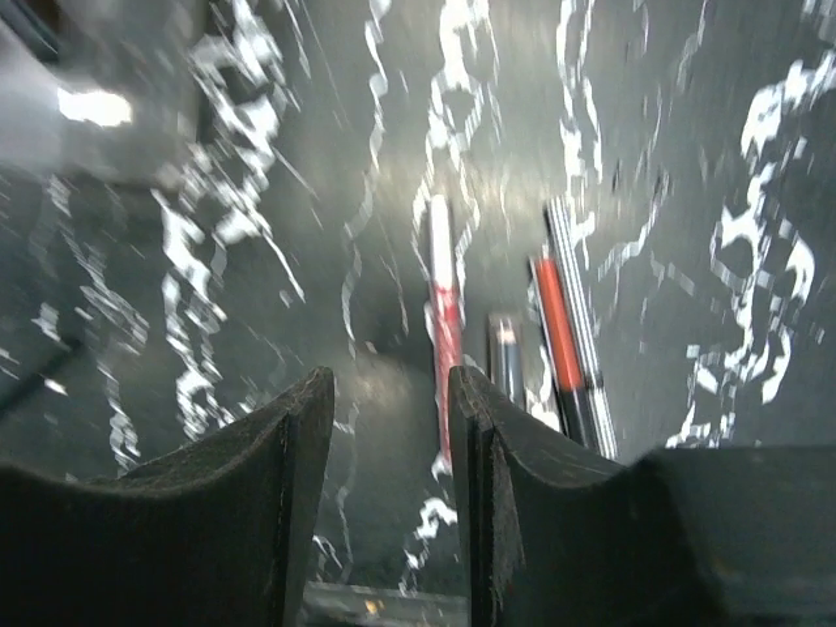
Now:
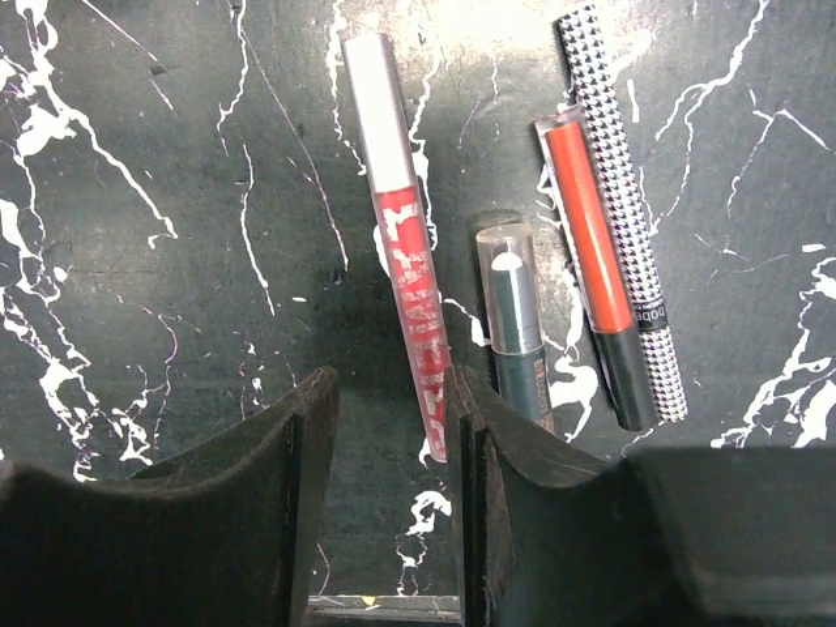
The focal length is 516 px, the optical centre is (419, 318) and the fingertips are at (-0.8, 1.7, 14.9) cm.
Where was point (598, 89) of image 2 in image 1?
[565, 244]
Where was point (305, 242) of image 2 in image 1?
[381, 311]
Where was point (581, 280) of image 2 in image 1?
[551, 354]
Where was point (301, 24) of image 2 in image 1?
[401, 185]
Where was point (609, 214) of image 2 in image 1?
[569, 315]
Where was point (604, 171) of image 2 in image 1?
[567, 289]
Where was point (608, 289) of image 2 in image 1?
[566, 361]
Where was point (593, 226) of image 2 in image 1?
[560, 321]
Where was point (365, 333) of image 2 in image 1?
[409, 376]
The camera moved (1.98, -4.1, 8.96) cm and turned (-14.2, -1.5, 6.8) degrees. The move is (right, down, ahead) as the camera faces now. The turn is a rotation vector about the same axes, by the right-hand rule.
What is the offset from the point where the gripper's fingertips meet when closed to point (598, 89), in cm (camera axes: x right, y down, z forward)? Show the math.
Same point in image 1: (565, 244)
Lens distortion: small
Without the rotation = (565, 244) rotated by (14.2, 1.5, -6.8) degrees = (573, 85)
Shift in x = 573 - 598 = -25 px
Pixels from centre = 573 - 419 = 154 px
Depth = (focal length × move right - pixels from centre × move ahead) / shift = (516 × 1.98 - 154 × 8.96) / (-25) = (1021.68 - 1379.84) / (-25) = -358.16 / (-25) = 14.3 cm
Right of the camera ≈ 5.1 cm
Down from the camera ≈ -6.5 cm
From the fingertips = (right, down, depth) - fingertips = (5.1, -6.5, 14.3) - (-0.8, 1.7, 14.9) = (5.9, -8.2, -0.6) cm
Between the fingers? no
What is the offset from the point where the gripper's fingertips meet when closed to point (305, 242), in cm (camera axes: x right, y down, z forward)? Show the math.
Same point in image 1: (381, 311)
Lens distortion: small
Without the rotation = (381, 311) rotated by (14.2, 1.5, -6.8) degrees = (385, 184)
Shift in x = 385 - 305 = 80 px
Pixels from centre = 385 - 419 = -34 px
Depth = (focal length × move right - pixels from centre × move ahead) / shift = (516 × 1.98 - (-34) × 8.96) / 80 = (1021.68 - (-304.64)) / 80 = 1326.32 / 80 = 16.6 cm
Right of the camera = (x - centre x) × depth / focal length = (305 - 419) × 16.6 / 516 = -3.7 cm
Down from the camera = (y - centre y) × depth / focal length = (242 - 318) × 16.6 / 516 = -2.4 cm
From the fingertips = (right, down, depth) - fingertips = (-3.7, -2.4, 16.6) - (-0.8, 1.7, 14.9) = (-2.9, -4.1, 1.7) cm
Between the fingers? no
